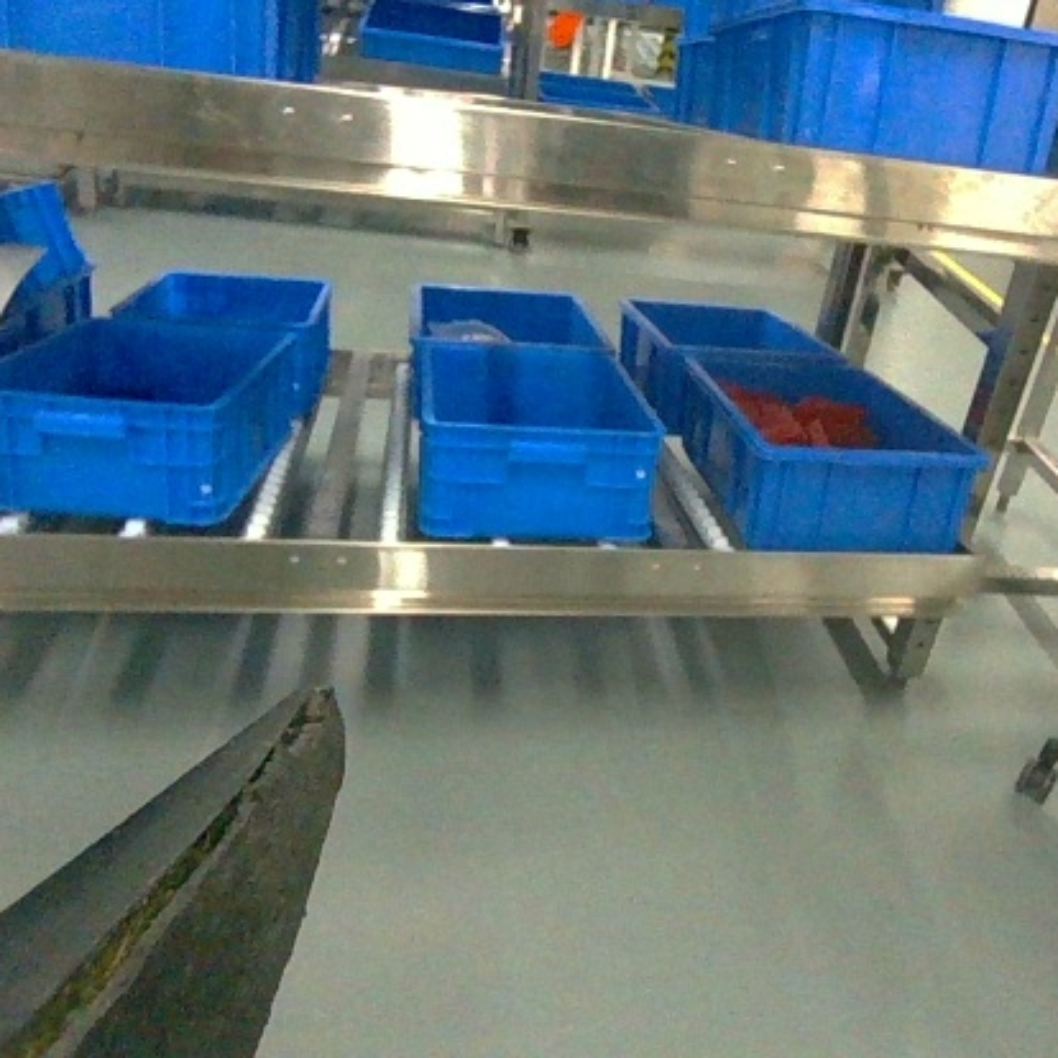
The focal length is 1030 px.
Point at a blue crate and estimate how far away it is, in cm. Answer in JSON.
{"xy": [527, 468], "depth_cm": 137.9}
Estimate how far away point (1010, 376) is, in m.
1.490
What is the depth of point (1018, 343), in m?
1.466
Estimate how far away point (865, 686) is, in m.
1.771
